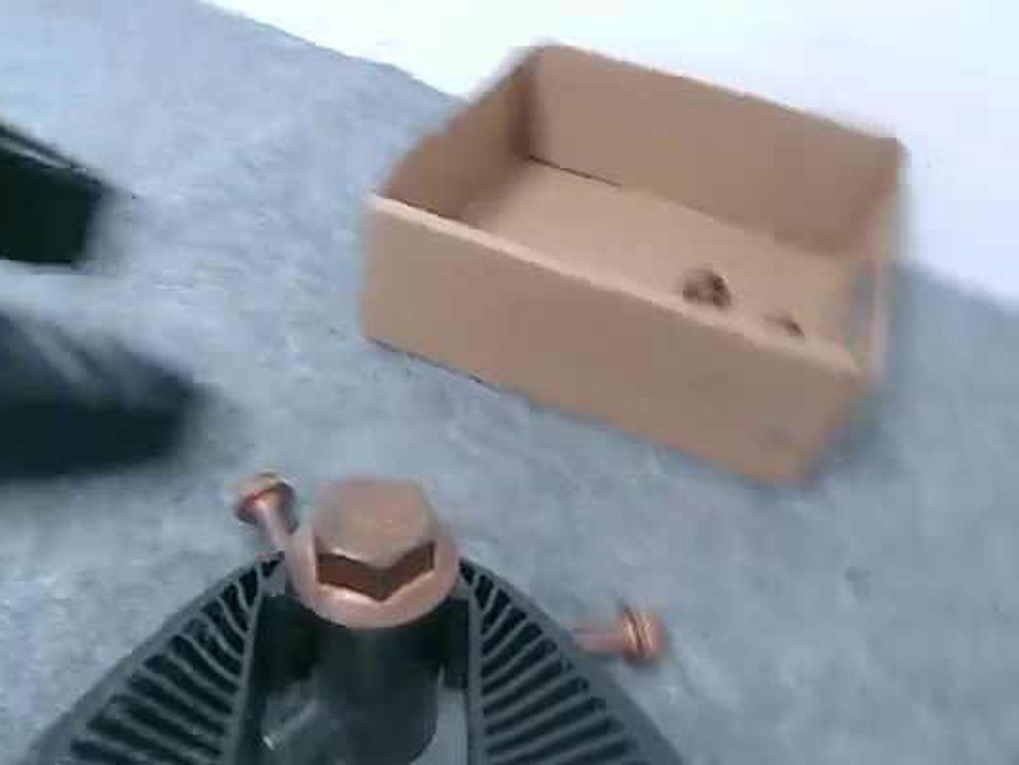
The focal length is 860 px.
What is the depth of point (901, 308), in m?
0.427
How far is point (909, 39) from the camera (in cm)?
40.9
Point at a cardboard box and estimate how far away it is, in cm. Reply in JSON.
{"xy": [643, 249], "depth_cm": 43.3}
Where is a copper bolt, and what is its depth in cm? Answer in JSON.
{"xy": [264, 500], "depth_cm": 29.3}
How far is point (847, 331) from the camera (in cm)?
36.7
